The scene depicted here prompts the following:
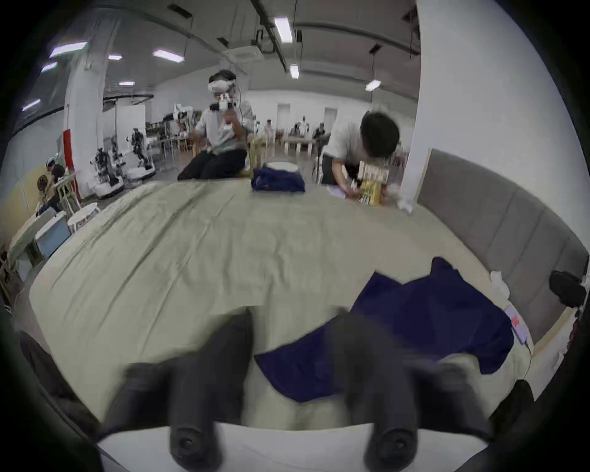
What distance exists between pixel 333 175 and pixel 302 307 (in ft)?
2.884

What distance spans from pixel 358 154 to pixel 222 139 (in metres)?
0.985

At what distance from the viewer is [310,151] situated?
23.096 ft

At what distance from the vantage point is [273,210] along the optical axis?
652mm

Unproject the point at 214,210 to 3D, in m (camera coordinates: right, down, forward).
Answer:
(-0.310, -0.099, 0.617)

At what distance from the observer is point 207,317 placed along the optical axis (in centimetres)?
27.6

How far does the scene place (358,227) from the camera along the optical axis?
60.1cm

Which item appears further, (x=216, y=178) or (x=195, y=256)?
(x=216, y=178)

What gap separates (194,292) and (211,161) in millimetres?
1042

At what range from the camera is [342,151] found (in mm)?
922

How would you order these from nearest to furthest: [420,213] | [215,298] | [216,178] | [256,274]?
[215,298] < [256,274] < [420,213] < [216,178]

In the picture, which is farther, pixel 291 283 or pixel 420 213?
pixel 420 213

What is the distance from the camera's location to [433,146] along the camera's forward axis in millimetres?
908

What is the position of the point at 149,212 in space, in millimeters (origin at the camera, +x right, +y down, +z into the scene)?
(-626, -102, 577)

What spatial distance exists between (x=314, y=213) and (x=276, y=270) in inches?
13.13

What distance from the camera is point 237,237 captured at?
49.2 cm

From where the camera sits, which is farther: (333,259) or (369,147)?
(369,147)

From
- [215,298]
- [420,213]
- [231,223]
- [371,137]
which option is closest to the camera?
[215,298]

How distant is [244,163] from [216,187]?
497 mm

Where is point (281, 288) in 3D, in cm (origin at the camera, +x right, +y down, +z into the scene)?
(-3.0, 10.9, 35.7)

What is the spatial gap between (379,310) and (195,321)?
0.357 m

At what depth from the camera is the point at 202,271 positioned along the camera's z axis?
1.204ft

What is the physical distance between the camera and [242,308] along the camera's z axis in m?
0.304
